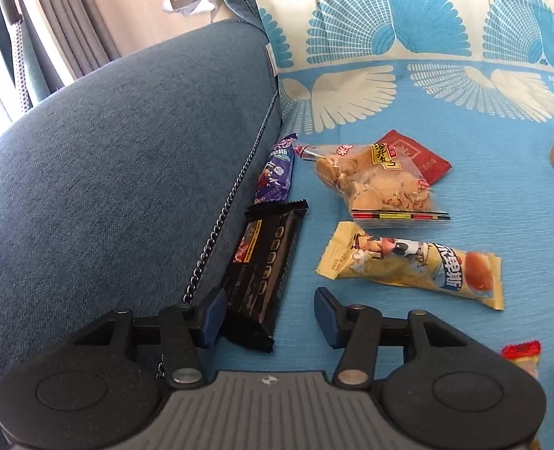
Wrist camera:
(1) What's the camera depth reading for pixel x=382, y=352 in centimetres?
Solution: Pixel x=382, y=352 sits about 13.1 cm away.
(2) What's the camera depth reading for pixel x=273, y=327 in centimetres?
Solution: Pixel x=273, y=327 sits about 16.3 cm away.
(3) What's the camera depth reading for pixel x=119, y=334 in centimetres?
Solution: Pixel x=119, y=334 sits about 7.2 cm away.
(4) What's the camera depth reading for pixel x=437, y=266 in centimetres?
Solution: Pixel x=437, y=266 sits about 12.9 cm away.
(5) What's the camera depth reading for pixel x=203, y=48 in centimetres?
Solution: Pixel x=203, y=48 sits about 22.6 cm away.
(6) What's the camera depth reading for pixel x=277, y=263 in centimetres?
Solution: Pixel x=277, y=263 sits about 18.7 cm away.
